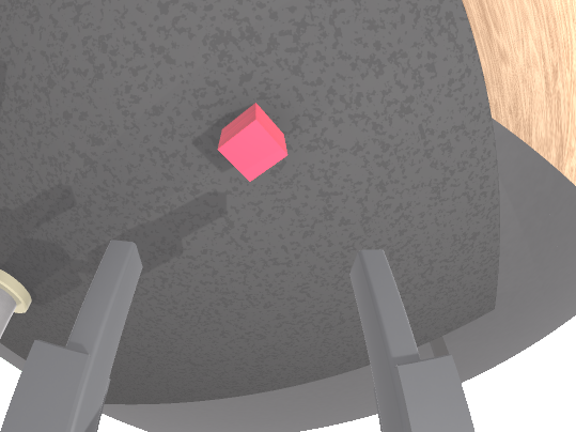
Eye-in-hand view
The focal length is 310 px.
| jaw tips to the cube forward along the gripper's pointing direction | 86 millimeters. |
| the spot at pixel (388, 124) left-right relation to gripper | Right. |
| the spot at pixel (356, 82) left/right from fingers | Right 75 millimeters. |
